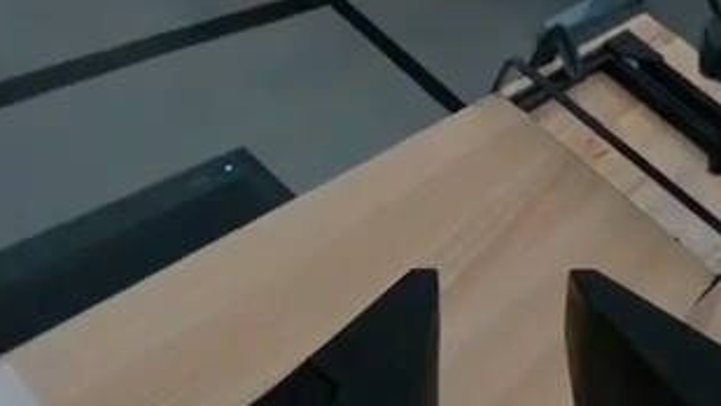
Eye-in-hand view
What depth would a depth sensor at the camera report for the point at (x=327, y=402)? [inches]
2.7 inches
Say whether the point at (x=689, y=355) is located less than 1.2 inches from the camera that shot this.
no
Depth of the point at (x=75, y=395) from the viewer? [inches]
13.0 inches
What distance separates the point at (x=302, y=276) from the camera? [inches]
15.6 inches
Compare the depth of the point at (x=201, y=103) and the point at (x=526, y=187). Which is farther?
the point at (x=201, y=103)
